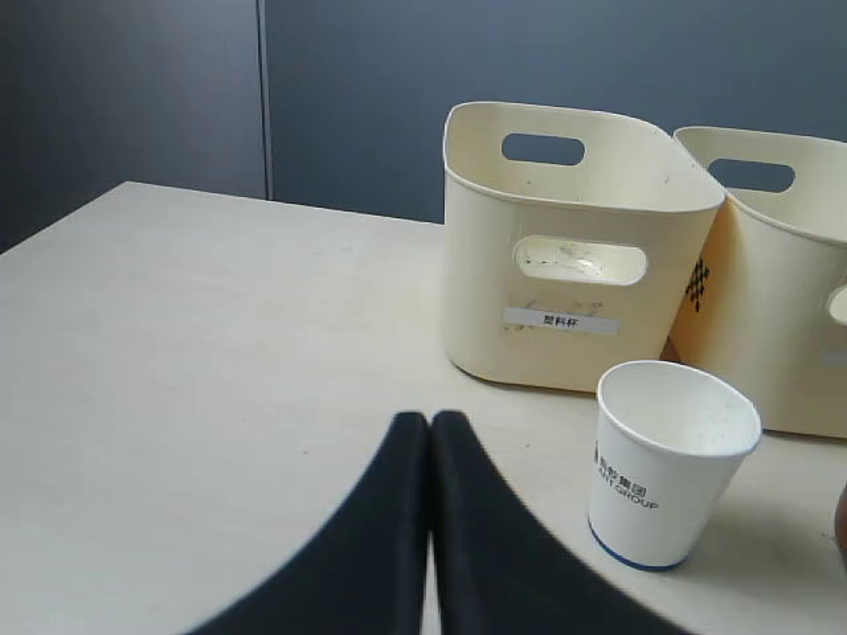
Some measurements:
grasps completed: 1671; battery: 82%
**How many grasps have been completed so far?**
1671 grasps

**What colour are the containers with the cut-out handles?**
They are cream coloured.

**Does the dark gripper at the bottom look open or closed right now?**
The gripper looks closed, with its two dark fingers meeting in the middle.

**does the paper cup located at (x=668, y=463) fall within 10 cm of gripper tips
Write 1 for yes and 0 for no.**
0

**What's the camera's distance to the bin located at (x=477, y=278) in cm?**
44.8

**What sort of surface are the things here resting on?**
They are resting on a plain, pale tabletop.

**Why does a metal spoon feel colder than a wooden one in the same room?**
Metal conducts heat away from your hand faster than wood does.

